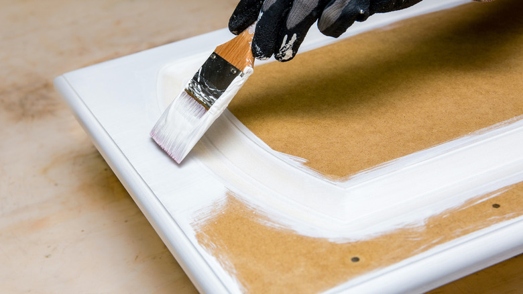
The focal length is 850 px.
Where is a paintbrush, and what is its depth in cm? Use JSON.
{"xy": [205, 96], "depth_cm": 94.1}
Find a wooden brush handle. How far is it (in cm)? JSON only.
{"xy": [239, 50], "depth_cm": 93.5}
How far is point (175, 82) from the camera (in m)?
1.090
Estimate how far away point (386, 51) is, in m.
1.147
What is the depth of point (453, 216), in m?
0.849
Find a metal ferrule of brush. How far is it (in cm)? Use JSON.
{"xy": [212, 80], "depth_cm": 94.5}
